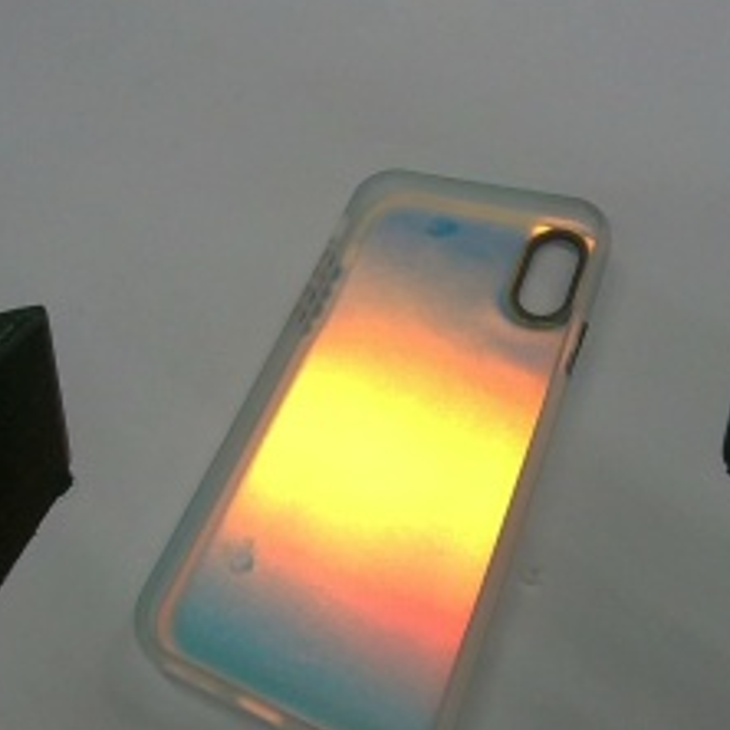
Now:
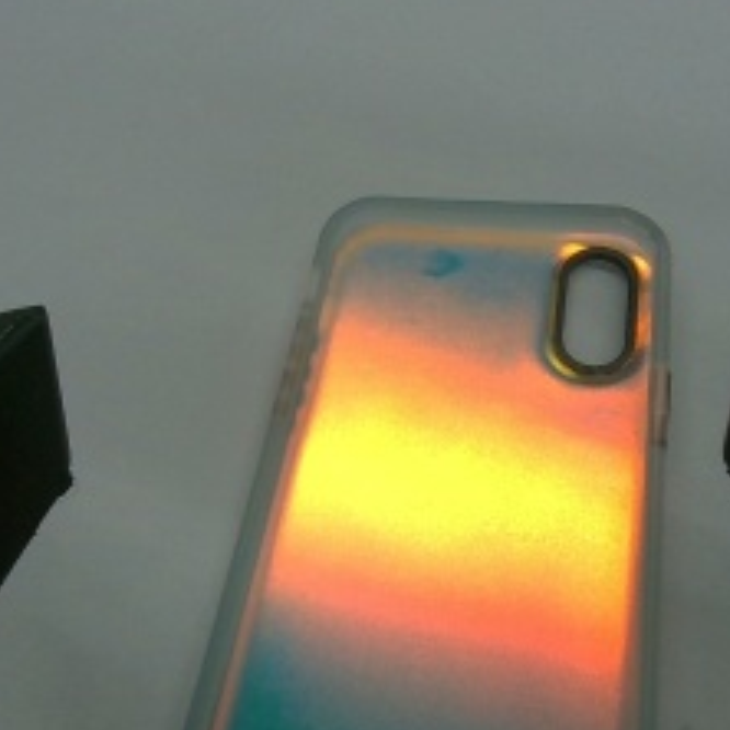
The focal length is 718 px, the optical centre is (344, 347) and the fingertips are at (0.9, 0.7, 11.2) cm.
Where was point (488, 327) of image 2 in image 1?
[466, 278]
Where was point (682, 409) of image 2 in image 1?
[593, 352]
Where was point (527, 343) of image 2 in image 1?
[492, 293]
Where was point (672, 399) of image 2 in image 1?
[584, 342]
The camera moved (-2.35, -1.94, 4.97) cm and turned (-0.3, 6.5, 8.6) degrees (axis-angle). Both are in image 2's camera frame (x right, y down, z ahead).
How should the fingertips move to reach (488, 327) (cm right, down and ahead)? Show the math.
Same point in image 1: (466, 278)
Lens distortion: small
Without the rotation = (466, 278) rotated by (0.3, -6.5, -8.6) degrees = (372, 264)
Shift in x = 372 − 488 = -116 px
Pixels from centre = 372 − 344 = 28 px
Depth = (focal length × move right − pixels from centre × move ahead) ÷ shift = (718 × (-2.35) − 28 × 4.97) ÷ (-116) = (-1687.3 − 139.16) ÷ (-116) = -1826.46 ÷ (-116) = 15.7 cm
Right of the camera = (x − centre x) × depth ÷ focal length = (488 − 344) × 15.7 ÷ 718 = 3.1 cm
Down from the camera = (y − centre y) × depth ÷ focal length = (327 − 347) × 15.7 ÷ 718 = -0.4 cm
Offset = (right, down, depth) − fingertips = (3.1, -0.4, 15.7) − (0.9, 0.7, 11.2) = (2.2, -1.1, 4.5) cm
Would closing now pinch that exact spot? no
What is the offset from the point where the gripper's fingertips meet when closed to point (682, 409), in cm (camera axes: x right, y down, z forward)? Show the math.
Same point in image 1: (593, 352)
Lens distortion: small
Without the rotation = (593, 352) rotated by (0.3, -6.5, -8.6) degrees = (503, 318)
Shift in x = 503 − 682 = -179 px
Pixels from centre = 503 − 344 = 159 px
Depth = (focal length × move right − pixels from centre × move ahead) ÷ shift = (718 × (-2.35) − 159 × 4.97) ÷ (-179) = (-1687.3 − 790.23) ÷ (-179) = -2477.53 ÷ (-179) = 13.8 cm
Right of the camera = (x − centre x) × depth ÷ focal length = (682 − 344) × 13.8 ÷ 718 = 6.5 cm
Down from the camera = (y − centre y) × depth ÷ focal length = (409 − 347) × 13.8 ÷ 718 = 1.2 cm
Offset = (right, down, depth) − fingertips = (6.5, 1.2, 13.8) − (0.9, 0.7, 11.2) = (5.6, 0.5, 2.6) cm
Would closing now pinch that exact spot? no
